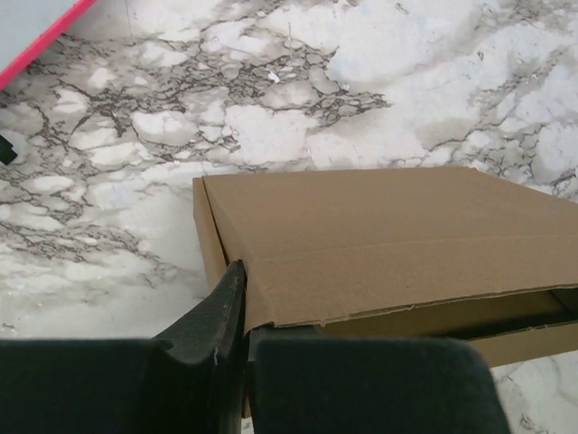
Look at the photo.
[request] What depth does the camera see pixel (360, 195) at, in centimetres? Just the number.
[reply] 20.9
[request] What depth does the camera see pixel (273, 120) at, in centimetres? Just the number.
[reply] 26.9
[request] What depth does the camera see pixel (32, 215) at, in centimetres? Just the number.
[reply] 21.5
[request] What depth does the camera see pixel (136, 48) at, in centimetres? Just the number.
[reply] 24.6
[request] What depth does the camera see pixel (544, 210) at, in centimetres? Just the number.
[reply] 20.2
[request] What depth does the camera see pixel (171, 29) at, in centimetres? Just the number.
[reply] 25.5
